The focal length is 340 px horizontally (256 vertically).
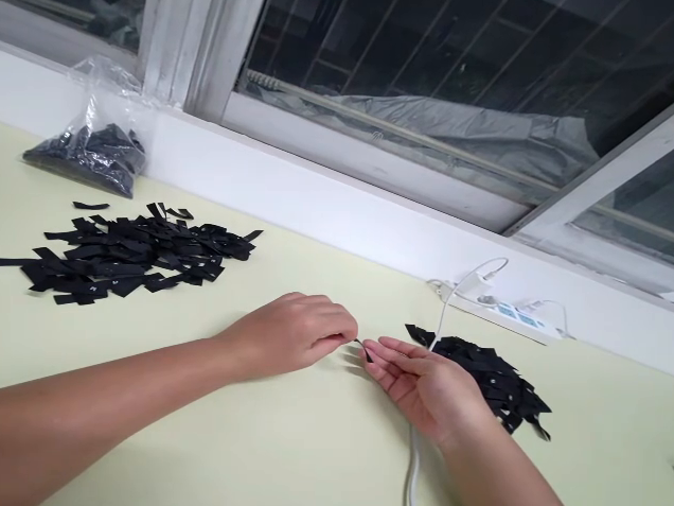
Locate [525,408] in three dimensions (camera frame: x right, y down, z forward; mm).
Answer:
(234, 263, 460)

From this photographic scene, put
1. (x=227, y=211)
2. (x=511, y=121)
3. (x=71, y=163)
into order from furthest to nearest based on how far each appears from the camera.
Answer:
(x=511, y=121), (x=227, y=211), (x=71, y=163)

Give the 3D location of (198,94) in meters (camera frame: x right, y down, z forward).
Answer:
(-0.259, -0.384, 0.634)

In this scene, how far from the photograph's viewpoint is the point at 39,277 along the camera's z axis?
286 mm

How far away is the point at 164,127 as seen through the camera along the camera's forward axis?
559mm

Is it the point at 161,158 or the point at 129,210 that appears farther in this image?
the point at 161,158

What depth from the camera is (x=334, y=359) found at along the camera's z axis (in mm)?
384

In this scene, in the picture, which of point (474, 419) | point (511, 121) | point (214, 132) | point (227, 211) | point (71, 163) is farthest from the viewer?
point (511, 121)

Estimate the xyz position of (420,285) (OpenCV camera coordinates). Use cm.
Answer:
(15.8, 9.0, 71.0)

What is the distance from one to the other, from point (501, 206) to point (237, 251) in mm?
542

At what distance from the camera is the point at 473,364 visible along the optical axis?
461mm

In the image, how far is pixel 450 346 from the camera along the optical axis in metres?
0.48

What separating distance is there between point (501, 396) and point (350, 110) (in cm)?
77.6

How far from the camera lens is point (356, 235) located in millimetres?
676

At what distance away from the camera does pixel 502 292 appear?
740 mm

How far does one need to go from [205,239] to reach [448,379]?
14.57 inches

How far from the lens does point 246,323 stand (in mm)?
276

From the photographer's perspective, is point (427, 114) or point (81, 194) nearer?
point (81, 194)

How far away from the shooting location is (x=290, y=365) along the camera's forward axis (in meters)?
0.27

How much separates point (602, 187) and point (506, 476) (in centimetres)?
62.5

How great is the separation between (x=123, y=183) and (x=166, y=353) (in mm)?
427

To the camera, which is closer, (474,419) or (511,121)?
(474,419)

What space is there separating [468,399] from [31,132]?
2.620ft
